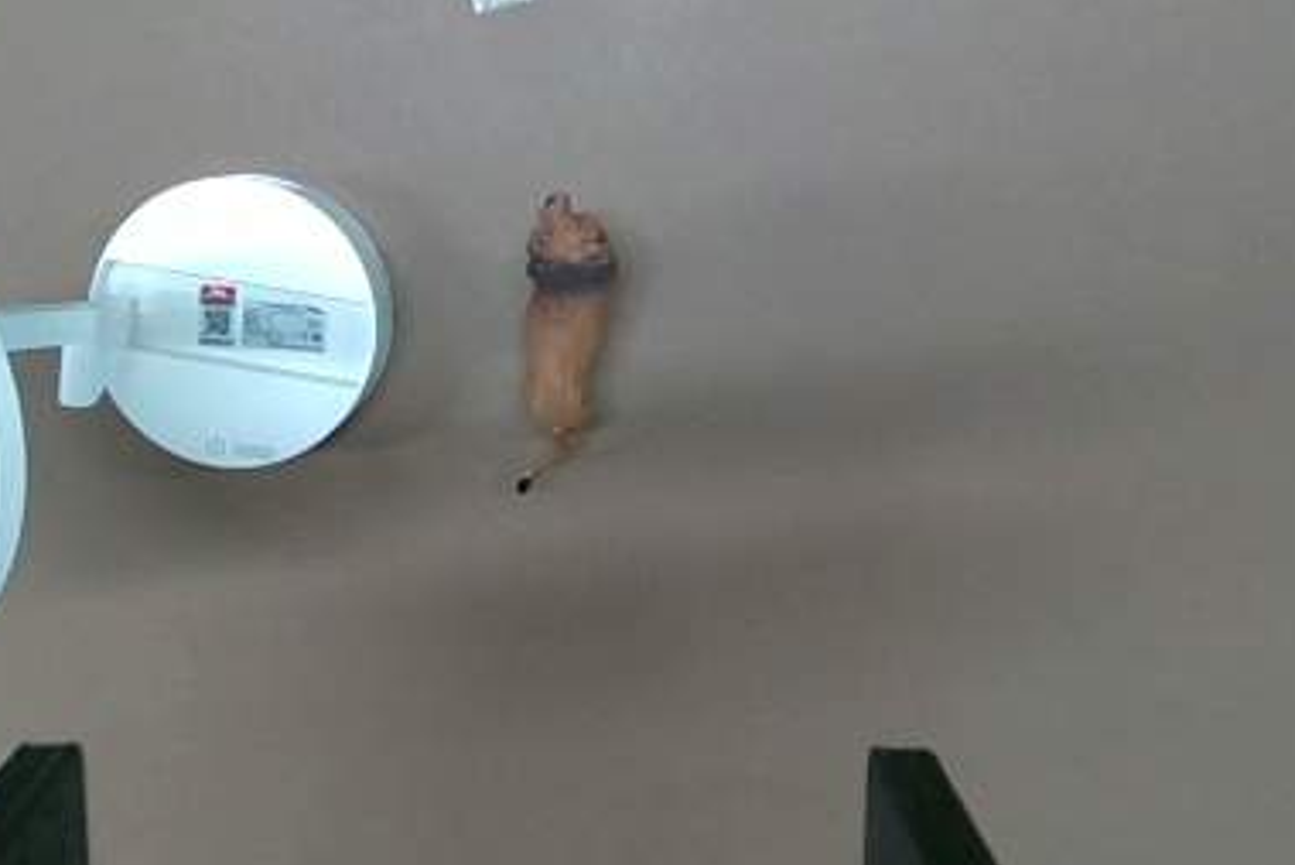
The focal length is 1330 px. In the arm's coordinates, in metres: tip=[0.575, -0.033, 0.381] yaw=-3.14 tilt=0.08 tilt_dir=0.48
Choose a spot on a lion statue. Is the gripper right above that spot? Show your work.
Lion statue: pixel (562, 350)
Going straight down, the gripper lands at: (601, 328)
Error right in the picture: about -0.015 m
Error up in the picture: about -0.008 m
Picture right, in the arm's axes = (cos(yaw), sin(yaw)) = (cos(-3.14), sin(-3.14)) = (-1.000, -0.002)
Picture up, in the arm's axes = (-sin(yaw), cos(yaw)) = (0.002, -1.000)
Move = error right * picture right + error up * picture up = -0.015 * (-1.000, -0.002) + (-0.008) * (0.002, -1.000) = (0.015, 0.008) m
Target = tip + move = (0.575, -0.033) + (0.015, 0.008) = (0.590, -0.025) m
Distance to move = sqrt(0.015^2 + 0.008^2) = 0.017 m
Lined up (within 0.02 m)? 0.017 < 0.02, so yes
